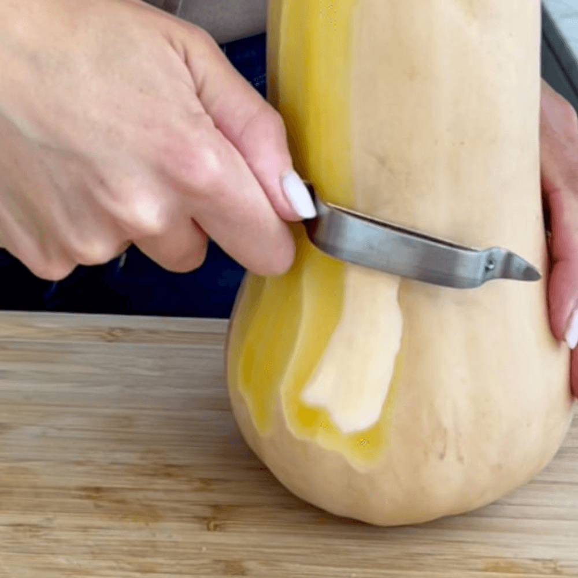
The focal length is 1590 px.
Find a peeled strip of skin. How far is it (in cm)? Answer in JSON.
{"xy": [373, 359], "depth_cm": 52.0}
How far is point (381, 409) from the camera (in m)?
0.521
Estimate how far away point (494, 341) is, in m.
0.521
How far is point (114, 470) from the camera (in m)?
0.570
